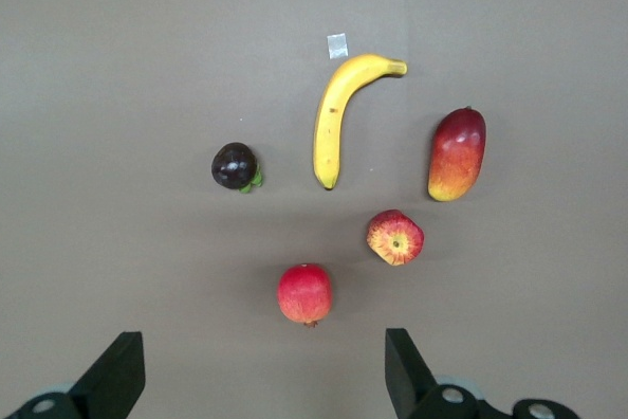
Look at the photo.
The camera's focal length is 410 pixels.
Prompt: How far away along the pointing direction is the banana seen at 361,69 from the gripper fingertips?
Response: Measured along the approach axis, the fingertips are short of the banana seen at 361,69 by 36.6 cm.

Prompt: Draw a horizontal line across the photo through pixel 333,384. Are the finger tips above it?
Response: Yes.

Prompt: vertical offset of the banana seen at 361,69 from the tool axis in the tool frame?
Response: In the wrist view, the vertical jog that puts the tool tip in line with the banana seen at 361,69 is 17.5 cm up.

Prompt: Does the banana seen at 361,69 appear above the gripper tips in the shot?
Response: Yes.

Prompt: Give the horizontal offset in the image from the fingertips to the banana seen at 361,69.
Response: The arm's lateral step to align the jaws with the banana seen at 361,69 is 9.5 cm right.

